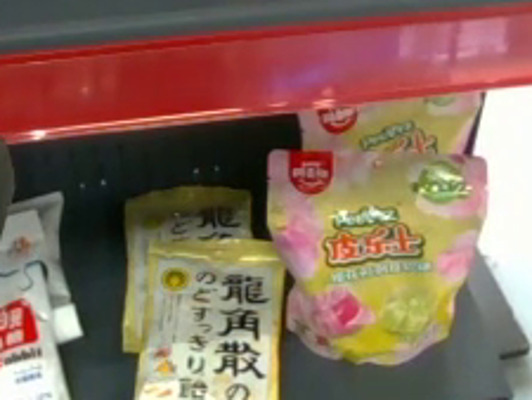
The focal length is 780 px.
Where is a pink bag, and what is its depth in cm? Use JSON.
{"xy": [379, 249], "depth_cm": 63.4}
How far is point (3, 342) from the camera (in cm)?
68.5
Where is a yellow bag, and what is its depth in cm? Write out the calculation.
Pixel: (211, 323)
Edges: (146, 330), (280, 335)
Size in pixels = √((280 − 146)² + (335 − 330)²) = 134 px
True size ≈ 12.2 cm
Distance = focal length × true size / size in pixels = 780 × 12.2 / 134 = 71.0 cm
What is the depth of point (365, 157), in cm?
62.0
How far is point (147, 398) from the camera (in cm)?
66.8
